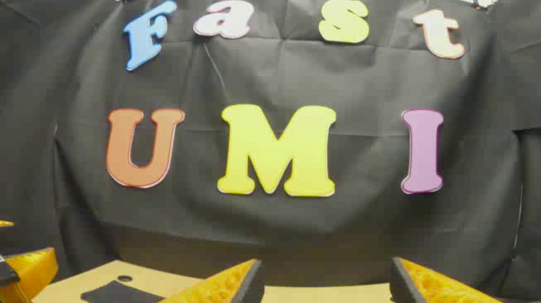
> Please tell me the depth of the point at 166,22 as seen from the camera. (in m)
Approximately 0.841 m.
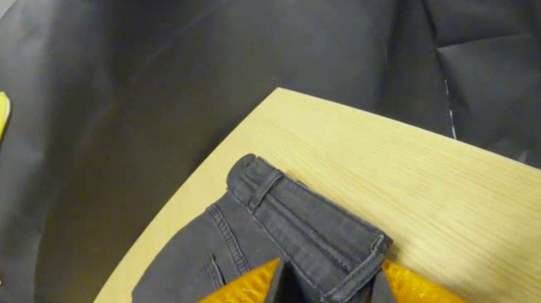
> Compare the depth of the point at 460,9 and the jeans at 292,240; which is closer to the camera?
The jeans at 292,240.
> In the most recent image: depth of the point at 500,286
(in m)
Approximately 0.068 m.
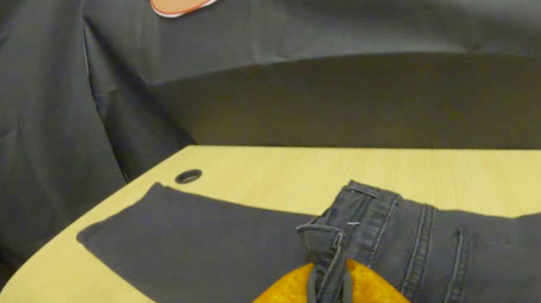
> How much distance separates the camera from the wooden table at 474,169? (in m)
Approximately 0.303 m.
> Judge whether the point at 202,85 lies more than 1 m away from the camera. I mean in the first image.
Nope.
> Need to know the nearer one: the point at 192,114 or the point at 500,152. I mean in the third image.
The point at 500,152.
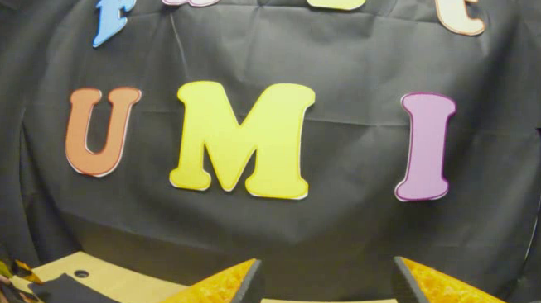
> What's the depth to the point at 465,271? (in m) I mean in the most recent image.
Approximately 0.528 m.
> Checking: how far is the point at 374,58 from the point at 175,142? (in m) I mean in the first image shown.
Approximately 0.720 m.
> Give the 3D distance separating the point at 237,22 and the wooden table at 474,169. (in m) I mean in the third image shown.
Approximately 0.453 m.
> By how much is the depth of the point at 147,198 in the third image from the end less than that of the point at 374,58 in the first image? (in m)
0.357 m.
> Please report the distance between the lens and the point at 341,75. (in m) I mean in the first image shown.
Approximately 0.792 m.
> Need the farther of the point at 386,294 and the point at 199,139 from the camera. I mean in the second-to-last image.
The point at 199,139.
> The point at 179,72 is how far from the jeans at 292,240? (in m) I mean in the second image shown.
Approximately 0.343 m.
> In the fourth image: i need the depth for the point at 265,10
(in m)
Approximately 0.641 m.
